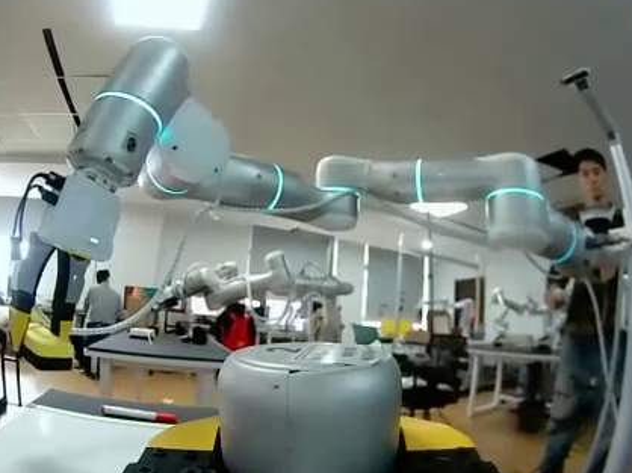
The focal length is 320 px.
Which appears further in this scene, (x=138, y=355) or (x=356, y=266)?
(x=356, y=266)

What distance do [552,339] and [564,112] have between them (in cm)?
232.6

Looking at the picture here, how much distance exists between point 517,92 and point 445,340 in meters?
2.264

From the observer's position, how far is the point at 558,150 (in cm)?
244.9

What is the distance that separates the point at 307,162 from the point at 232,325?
2272 millimetres

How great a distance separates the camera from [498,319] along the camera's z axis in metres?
3.102

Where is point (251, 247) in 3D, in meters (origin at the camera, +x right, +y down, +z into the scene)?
(-0.993, 0.153, 4.896)

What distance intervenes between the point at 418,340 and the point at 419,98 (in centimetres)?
330.9

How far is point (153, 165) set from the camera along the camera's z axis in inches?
15.68

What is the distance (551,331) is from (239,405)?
12.478 ft

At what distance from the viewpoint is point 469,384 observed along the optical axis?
11.197 feet

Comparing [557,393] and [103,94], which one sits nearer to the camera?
[103,94]

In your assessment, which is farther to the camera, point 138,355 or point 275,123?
point 275,123

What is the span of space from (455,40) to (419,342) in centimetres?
386.9

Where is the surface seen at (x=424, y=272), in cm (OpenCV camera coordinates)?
(179.3, 57.0, 507.8)

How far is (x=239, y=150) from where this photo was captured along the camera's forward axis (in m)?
3.296

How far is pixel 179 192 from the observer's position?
17.93 inches

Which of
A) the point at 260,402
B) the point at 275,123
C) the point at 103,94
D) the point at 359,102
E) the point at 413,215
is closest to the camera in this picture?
the point at 260,402

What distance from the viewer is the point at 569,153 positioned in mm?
2424

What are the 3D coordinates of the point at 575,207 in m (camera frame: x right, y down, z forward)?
(3.697, -0.579, 3.485)

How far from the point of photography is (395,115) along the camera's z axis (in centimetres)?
257.4

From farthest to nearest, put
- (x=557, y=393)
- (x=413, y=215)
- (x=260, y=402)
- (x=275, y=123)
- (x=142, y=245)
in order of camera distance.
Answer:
1. (x=413, y=215)
2. (x=142, y=245)
3. (x=275, y=123)
4. (x=557, y=393)
5. (x=260, y=402)

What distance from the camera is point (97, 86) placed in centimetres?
201.3
